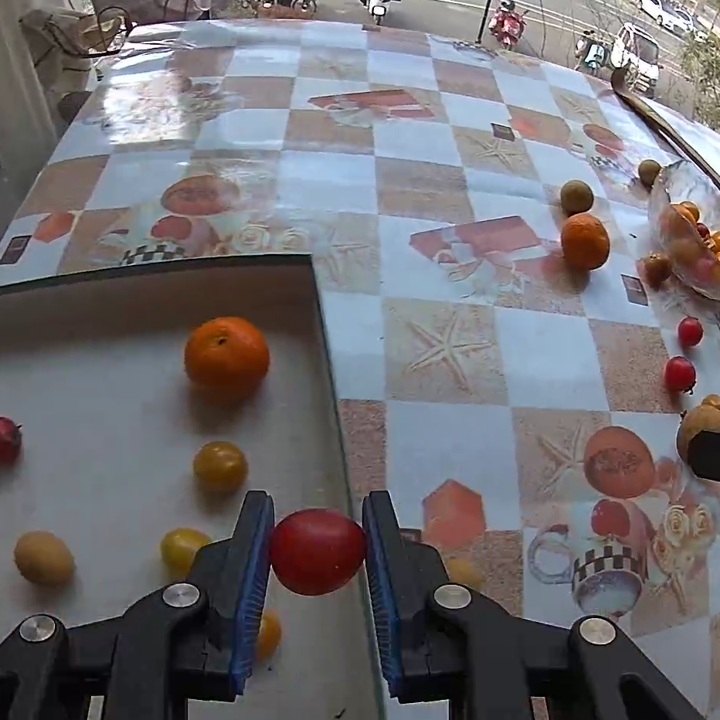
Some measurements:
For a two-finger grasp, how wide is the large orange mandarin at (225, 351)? 3.8 centimetres
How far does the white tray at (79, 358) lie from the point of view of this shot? 22.7 centimetres
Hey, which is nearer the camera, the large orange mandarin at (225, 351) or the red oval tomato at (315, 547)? the red oval tomato
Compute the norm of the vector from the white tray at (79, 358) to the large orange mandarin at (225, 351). 9.0 centimetres
